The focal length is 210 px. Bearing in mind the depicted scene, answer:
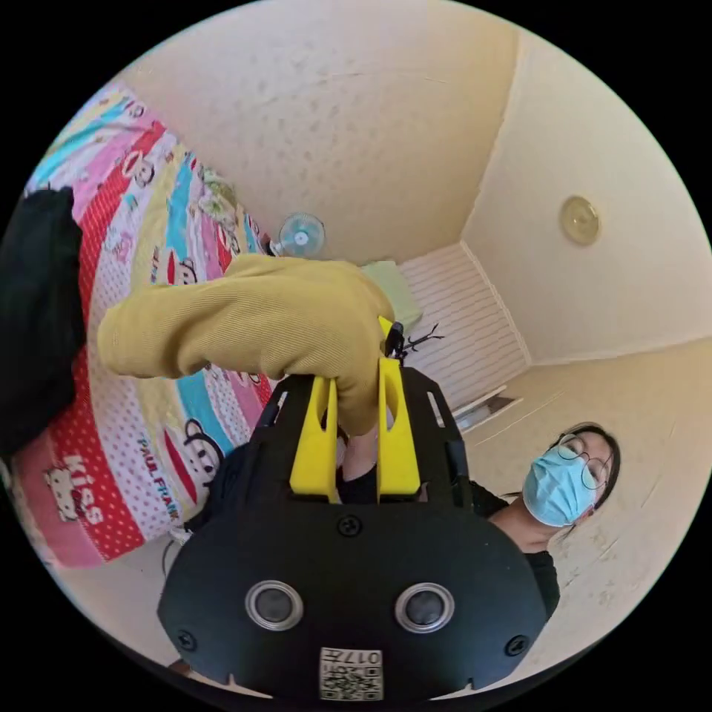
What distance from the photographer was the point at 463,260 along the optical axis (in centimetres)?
258.0

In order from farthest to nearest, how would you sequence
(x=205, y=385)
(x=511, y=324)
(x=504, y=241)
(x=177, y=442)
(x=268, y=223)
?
(x=511, y=324), (x=504, y=241), (x=268, y=223), (x=205, y=385), (x=177, y=442)

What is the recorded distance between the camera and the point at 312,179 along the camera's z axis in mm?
1086

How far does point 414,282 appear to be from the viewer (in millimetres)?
2655

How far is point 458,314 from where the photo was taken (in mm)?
2546

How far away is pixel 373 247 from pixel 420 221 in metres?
0.619

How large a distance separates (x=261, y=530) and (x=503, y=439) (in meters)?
1.582

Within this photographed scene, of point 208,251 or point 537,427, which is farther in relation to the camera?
point 537,427

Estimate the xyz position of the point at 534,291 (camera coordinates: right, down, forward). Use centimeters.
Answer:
(194.5, -79.3, 172.9)

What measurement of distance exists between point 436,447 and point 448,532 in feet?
0.109

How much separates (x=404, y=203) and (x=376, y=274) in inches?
35.37

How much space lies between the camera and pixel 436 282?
2616 millimetres

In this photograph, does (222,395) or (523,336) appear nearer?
(222,395)

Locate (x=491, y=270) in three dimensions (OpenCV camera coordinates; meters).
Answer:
(1.809, -1.267, 2.327)

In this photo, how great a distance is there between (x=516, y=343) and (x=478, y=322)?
0.640 m

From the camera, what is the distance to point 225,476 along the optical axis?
351 mm

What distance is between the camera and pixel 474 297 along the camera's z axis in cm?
253.0

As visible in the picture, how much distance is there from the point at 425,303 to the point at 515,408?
1695 millimetres

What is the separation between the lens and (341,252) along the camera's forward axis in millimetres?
2031

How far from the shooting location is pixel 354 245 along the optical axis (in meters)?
2.007

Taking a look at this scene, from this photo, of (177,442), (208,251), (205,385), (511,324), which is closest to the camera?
(177,442)

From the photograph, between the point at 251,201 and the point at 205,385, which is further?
the point at 251,201

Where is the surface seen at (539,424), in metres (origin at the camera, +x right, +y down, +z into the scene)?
(1.198, 0.399, 1.030)
